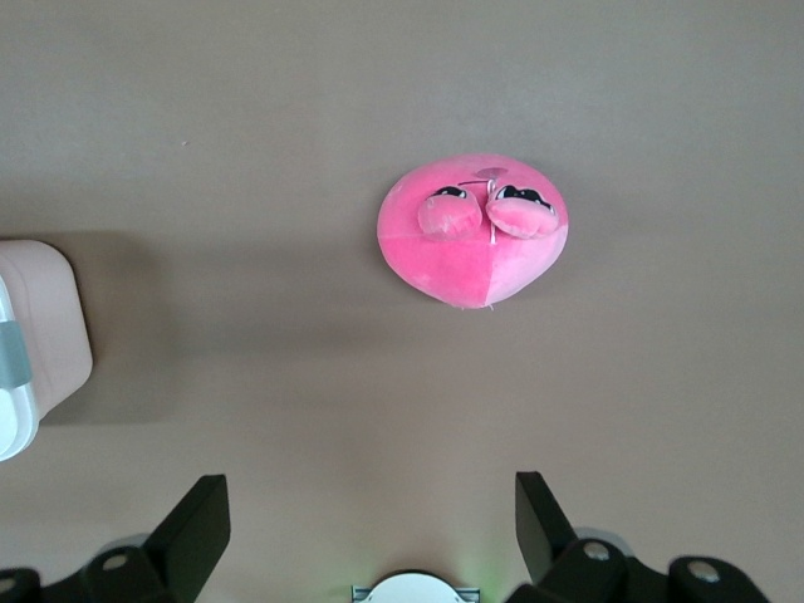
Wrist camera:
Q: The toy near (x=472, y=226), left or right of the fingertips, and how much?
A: Right 6.5 centimetres.
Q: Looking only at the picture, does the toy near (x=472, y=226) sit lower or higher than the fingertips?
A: Higher.
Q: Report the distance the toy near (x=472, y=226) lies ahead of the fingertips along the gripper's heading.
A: 22.4 centimetres.
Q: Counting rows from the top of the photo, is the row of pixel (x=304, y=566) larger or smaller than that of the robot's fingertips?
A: Larger.
